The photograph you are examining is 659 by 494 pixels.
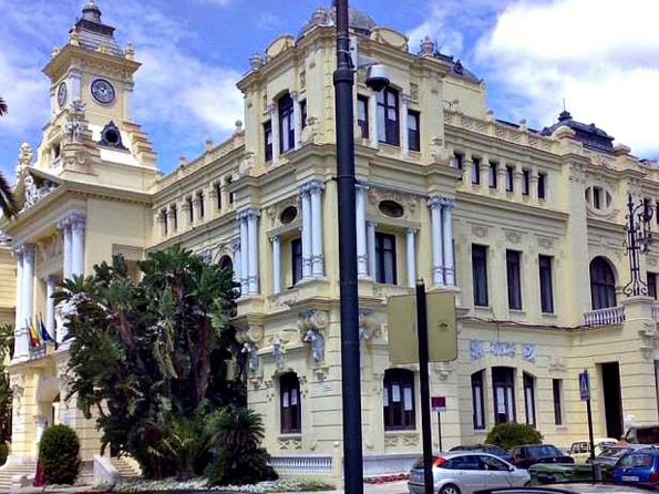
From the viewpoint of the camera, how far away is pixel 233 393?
3671 cm

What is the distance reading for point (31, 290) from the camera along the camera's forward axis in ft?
168

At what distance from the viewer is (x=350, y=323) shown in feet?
32.2

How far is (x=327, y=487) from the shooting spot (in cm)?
3115

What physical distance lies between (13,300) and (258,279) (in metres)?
33.0

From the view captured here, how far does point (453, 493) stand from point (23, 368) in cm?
2913

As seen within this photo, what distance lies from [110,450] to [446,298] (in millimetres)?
33176

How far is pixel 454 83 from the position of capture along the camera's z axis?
43.2 m

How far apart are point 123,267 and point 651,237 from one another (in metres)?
25.0

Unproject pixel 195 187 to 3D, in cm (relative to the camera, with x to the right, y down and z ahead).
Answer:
(-618, -274, 4570)

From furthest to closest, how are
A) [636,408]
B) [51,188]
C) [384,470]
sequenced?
[51,188] → [636,408] → [384,470]

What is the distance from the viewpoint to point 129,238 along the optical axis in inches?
1876

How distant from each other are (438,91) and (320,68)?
17.6 ft

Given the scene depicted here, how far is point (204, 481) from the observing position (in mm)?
32472

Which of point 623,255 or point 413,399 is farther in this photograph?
point 623,255

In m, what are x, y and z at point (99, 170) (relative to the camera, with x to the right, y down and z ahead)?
(-10.97, -3.67, 47.27)

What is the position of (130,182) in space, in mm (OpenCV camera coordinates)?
(-9769, -3176, 48587)

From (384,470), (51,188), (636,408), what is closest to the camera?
(384,470)

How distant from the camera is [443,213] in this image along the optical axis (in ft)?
120

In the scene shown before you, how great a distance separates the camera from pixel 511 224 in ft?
135

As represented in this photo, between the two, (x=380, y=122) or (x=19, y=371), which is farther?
(x=19, y=371)

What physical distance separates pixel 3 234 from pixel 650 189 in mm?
39082
